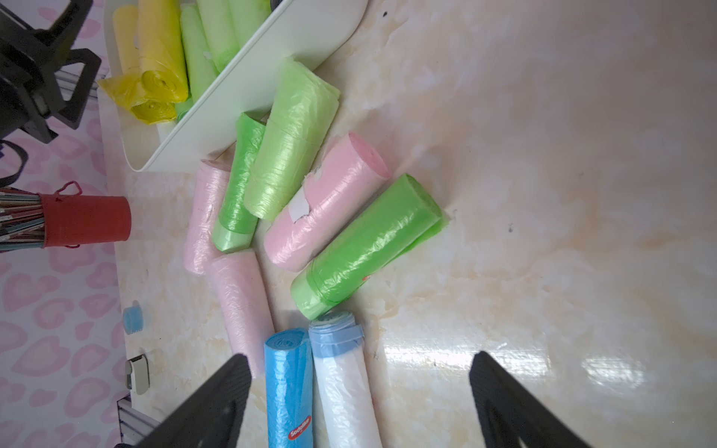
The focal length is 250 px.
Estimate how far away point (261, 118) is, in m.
0.29
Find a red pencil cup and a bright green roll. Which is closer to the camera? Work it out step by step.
Red pencil cup: at (83, 220), depth ≈ 47.3 cm
Bright green roll: at (304, 108), depth ≈ 21.5 cm
Compare the depths: 21.5 < 47.3
Answer: bright green roll
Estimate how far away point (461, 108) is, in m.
0.19
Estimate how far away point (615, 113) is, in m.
0.15
